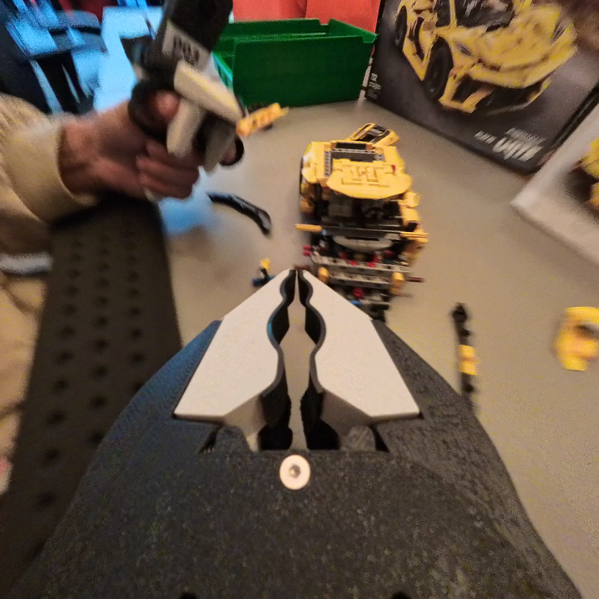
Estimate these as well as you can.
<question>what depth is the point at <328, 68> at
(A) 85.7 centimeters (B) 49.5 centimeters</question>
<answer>B</answer>
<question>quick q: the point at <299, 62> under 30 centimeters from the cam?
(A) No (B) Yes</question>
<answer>A</answer>
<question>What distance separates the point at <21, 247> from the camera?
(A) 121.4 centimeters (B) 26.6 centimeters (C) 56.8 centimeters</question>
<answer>B</answer>
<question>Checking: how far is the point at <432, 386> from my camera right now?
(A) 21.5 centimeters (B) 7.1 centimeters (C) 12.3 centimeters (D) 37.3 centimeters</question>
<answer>B</answer>
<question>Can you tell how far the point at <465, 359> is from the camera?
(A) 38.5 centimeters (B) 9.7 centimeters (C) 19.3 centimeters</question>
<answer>C</answer>
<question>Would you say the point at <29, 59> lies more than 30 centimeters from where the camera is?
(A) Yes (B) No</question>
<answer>A</answer>
